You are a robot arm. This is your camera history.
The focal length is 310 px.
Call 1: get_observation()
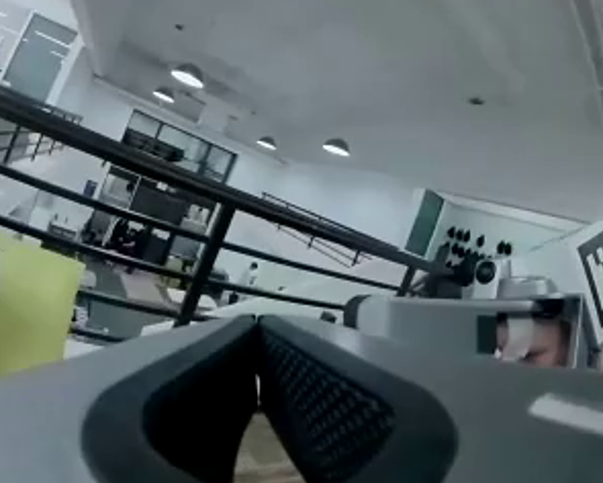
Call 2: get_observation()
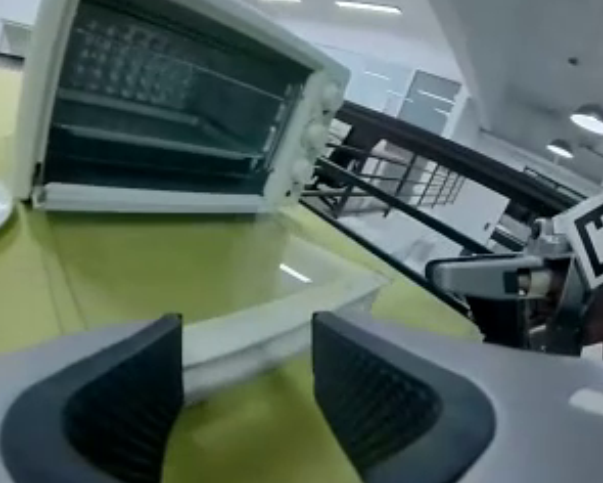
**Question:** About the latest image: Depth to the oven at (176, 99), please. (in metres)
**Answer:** 0.51 meters.

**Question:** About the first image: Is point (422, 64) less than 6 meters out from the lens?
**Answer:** yes

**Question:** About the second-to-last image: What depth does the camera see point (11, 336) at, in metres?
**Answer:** I'd estimate 0.32 meters.

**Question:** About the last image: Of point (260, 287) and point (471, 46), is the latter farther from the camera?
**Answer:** yes

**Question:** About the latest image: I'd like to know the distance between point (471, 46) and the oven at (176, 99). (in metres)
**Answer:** Around 3.42 meters.

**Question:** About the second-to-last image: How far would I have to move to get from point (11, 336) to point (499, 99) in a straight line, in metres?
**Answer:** Looks like 4.50 meters.

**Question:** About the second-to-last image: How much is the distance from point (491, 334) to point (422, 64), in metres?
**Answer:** roughly 3.93 meters

